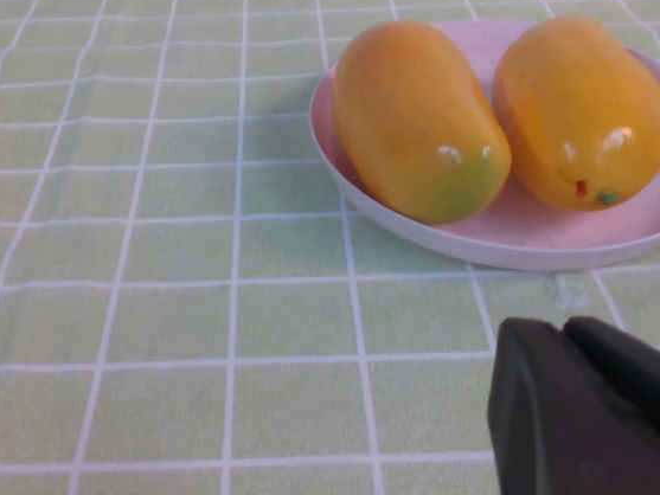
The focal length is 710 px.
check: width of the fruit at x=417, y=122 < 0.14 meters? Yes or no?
yes
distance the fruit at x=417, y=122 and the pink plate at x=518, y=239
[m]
~0.069 meters
